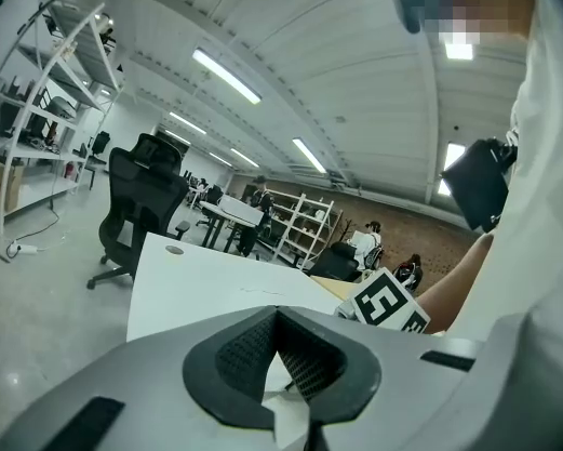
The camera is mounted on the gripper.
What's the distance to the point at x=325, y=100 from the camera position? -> about 6.8 ft
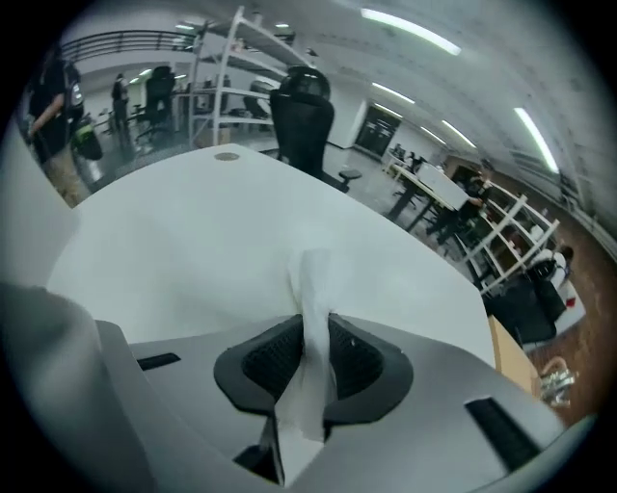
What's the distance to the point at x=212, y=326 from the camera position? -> about 0.3 ft
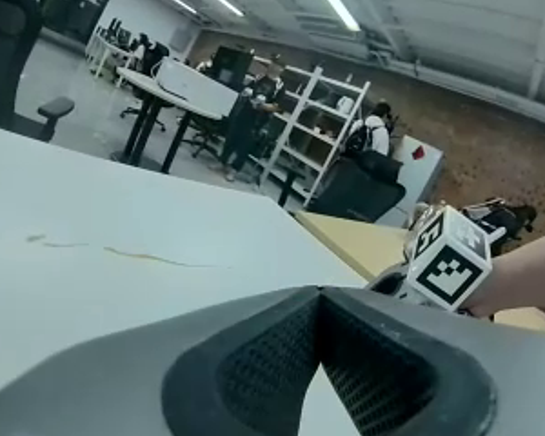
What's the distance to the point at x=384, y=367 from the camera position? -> about 0.3 ft
